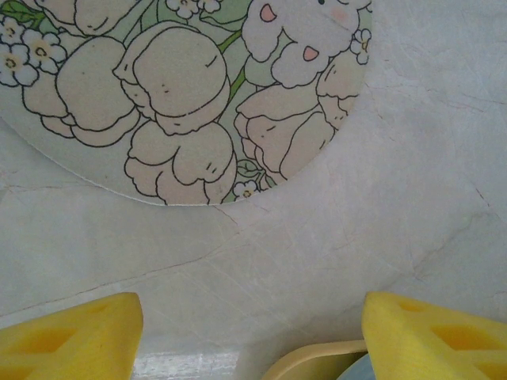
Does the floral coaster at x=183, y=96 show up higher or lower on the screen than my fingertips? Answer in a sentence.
The floral coaster at x=183, y=96 is higher in the image.
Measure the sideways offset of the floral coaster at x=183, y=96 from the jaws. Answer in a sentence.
Compared with the fingertips, the floral coaster at x=183, y=96 sits off to the side by 0.030 m to the left.
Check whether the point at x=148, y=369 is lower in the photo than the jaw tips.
Yes.
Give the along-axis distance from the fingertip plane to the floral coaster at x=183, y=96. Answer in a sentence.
The remaining forward travel before the fingers are even with the floral coaster at x=183, y=96 is 0.073 m.
